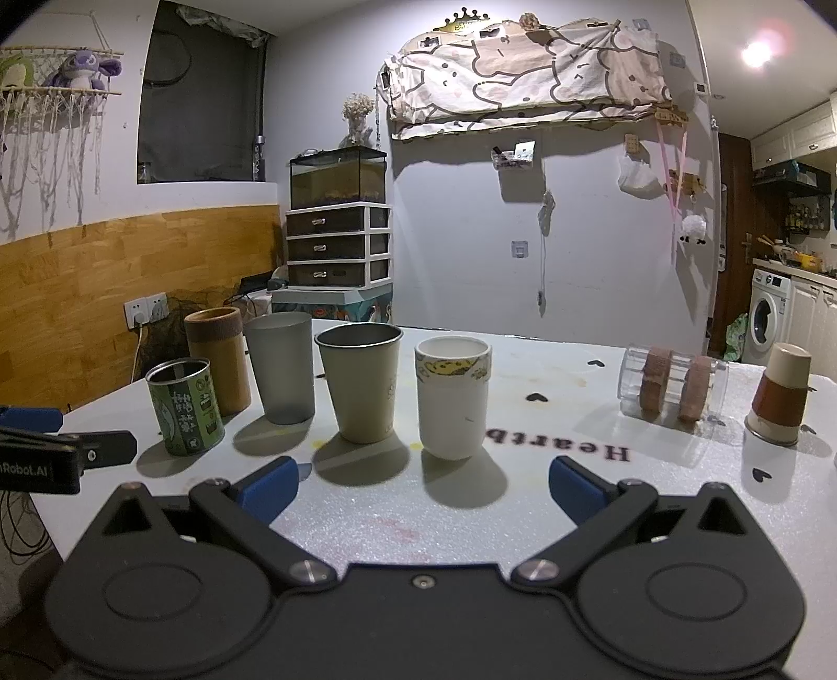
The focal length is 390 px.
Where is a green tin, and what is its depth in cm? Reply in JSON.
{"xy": [186, 406], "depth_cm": 32.2}
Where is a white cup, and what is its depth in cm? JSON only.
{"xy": [453, 395], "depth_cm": 30.6}
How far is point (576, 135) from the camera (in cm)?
100.1
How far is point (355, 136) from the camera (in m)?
1.187
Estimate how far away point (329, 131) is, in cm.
131.0
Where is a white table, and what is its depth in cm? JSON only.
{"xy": [523, 502], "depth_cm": 28.0}
